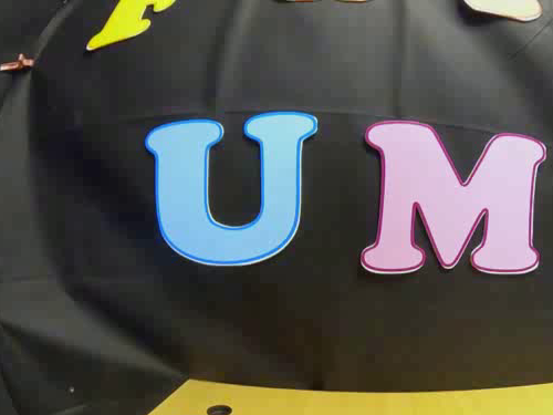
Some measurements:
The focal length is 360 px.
depth to pixel 215,216 (mm):
683
camera range to pixel 492,335 (mm):
573
estimated depth of pixel 252,358 (mm):
689
pixel 481,283 distance from pixel 367,132 (mm):
398
